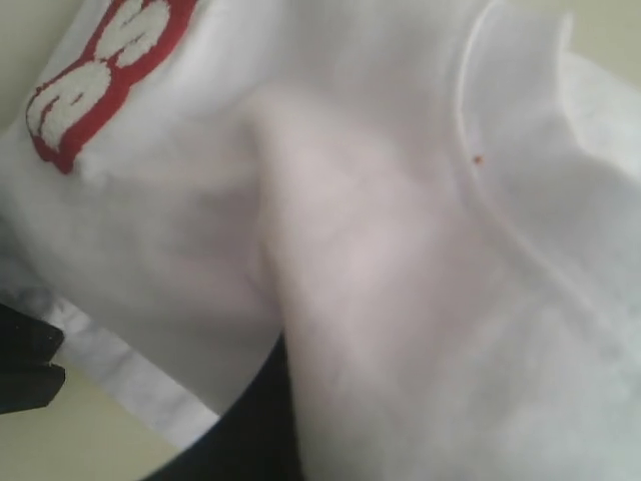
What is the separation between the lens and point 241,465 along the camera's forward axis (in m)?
0.063

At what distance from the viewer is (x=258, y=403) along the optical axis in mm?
81

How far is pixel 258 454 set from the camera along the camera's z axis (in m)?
0.066

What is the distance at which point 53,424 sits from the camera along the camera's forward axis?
0.250 meters

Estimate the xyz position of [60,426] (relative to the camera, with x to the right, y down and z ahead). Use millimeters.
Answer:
(-129, 102, 249)

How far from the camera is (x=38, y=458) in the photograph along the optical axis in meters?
0.254

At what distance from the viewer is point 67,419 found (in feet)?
0.814

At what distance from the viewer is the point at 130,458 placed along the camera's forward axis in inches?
9.36

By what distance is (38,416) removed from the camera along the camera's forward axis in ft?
0.829

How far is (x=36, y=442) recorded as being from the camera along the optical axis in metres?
0.253

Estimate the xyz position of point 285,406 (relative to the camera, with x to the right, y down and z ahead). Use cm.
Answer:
(-0.5, 3.0, 8.0)

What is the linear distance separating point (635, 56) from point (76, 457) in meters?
0.312

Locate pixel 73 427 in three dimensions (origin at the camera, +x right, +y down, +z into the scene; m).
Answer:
(-0.122, 0.102, 0.247)
